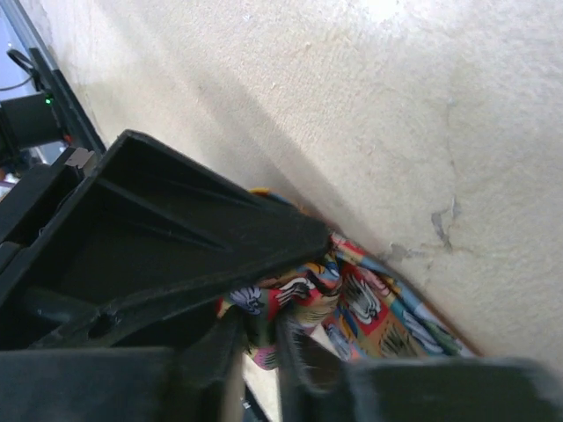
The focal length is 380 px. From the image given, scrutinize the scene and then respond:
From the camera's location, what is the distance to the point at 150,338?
14.9cm

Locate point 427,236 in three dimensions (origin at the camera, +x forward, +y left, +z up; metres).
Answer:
(0.116, -0.044, -0.008)

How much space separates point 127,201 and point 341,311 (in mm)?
92

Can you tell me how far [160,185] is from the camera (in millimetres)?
136

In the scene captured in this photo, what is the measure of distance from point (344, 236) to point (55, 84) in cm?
47.8

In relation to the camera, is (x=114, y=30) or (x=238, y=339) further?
(x=114, y=30)

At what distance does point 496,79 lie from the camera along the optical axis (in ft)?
0.282

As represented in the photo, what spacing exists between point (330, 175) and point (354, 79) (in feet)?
0.119

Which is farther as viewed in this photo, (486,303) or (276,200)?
(276,200)

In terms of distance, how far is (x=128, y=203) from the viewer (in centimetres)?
11.9

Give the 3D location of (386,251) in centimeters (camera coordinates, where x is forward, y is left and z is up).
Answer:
(13.3, -3.6, -1.4)

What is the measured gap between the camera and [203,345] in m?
0.096

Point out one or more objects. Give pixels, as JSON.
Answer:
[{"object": "printed tie", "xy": [362, 308]}]

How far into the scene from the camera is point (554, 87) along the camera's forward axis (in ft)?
0.257

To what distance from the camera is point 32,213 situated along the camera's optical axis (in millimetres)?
116

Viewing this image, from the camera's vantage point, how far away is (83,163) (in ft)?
0.428

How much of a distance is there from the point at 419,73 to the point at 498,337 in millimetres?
77

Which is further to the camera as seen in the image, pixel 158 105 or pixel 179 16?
pixel 158 105
